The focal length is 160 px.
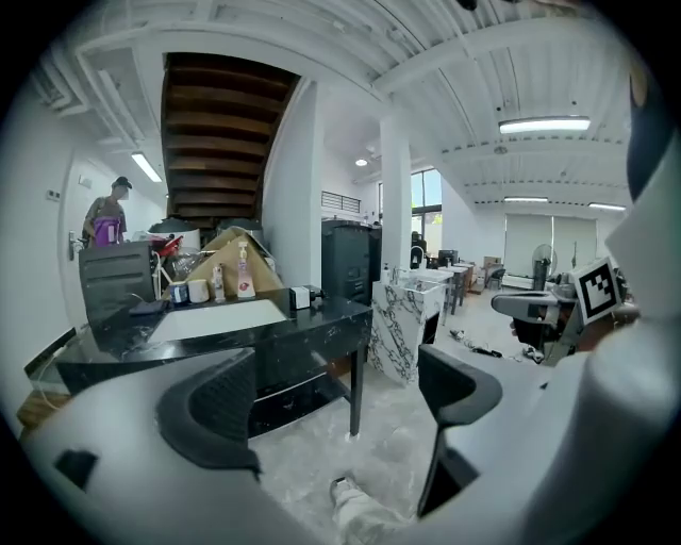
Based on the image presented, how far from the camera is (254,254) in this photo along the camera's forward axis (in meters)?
0.722

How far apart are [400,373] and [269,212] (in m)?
2.396

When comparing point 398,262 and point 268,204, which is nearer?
point 398,262

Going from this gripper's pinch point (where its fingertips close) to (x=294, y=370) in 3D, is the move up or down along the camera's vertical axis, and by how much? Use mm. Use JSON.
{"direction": "down", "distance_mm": 227}

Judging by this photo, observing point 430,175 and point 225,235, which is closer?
point 225,235

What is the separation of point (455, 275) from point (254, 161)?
348.6 cm

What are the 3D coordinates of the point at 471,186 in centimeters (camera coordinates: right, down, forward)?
(350.7, -230.7, 331.4)

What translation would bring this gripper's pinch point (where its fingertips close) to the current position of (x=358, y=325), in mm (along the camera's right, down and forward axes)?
(50, 130, 430)

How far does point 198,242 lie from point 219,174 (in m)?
1.027

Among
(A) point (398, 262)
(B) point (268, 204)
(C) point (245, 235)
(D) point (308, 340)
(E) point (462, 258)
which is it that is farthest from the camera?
(E) point (462, 258)

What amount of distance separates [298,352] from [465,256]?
6.650 metres

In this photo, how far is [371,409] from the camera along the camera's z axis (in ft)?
2.956

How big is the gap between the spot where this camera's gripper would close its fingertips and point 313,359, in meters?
0.402

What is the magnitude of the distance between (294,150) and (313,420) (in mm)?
2220

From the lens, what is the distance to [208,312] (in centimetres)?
49.2

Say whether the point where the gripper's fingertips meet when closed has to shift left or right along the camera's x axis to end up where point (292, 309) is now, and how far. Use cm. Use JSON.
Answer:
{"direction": "left", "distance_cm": 18.7}

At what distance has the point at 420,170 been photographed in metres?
5.660

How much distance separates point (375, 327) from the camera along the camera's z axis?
1.329 meters

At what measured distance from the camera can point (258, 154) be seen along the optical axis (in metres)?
1.532

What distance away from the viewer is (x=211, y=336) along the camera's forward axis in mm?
335

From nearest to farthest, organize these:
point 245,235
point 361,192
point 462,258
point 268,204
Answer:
point 245,235, point 268,204, point 462,258, point 361,192

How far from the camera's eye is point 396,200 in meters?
1.484

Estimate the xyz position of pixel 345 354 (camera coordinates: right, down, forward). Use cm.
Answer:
(1.3, 28.7, 52.2)

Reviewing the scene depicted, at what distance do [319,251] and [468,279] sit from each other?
3.875m

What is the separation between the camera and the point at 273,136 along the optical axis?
55.66 inches

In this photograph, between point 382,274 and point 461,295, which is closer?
point 382,274

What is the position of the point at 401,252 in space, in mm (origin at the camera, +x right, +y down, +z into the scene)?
(594, -194, 1523)
